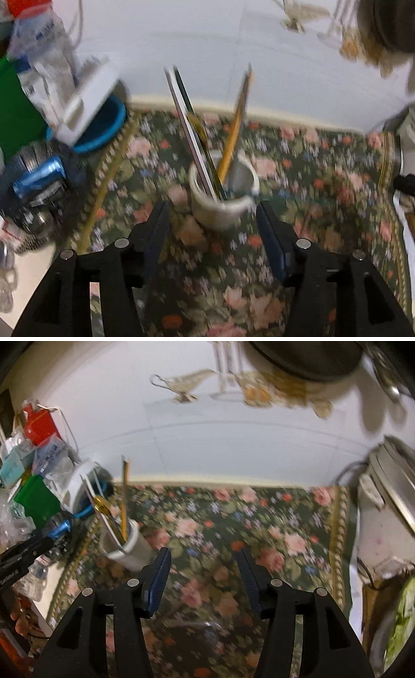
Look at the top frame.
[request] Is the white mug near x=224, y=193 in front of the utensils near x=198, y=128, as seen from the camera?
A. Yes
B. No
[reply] B
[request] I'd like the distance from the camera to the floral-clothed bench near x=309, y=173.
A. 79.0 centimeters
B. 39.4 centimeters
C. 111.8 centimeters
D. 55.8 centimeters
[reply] B
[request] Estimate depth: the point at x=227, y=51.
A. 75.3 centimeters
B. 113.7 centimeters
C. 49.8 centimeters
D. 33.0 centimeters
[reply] D
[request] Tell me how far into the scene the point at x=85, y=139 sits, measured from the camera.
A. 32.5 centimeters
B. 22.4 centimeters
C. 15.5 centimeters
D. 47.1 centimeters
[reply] A
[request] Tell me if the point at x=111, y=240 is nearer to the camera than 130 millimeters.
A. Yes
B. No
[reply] B
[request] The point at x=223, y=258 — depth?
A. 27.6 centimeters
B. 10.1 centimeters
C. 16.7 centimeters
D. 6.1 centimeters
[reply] A
